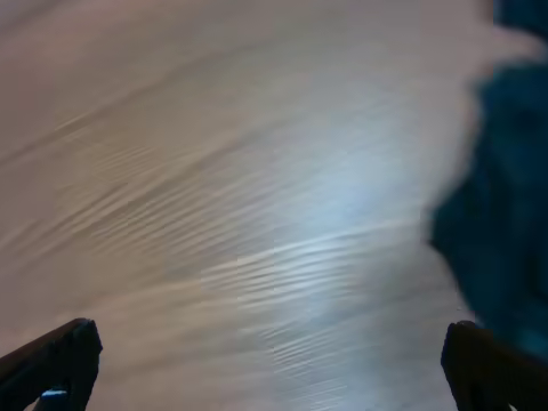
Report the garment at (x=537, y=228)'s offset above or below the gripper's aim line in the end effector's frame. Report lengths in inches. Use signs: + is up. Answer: -3.0
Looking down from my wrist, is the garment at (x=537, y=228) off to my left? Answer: no
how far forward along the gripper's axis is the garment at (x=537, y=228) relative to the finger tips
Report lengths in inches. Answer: 8.0
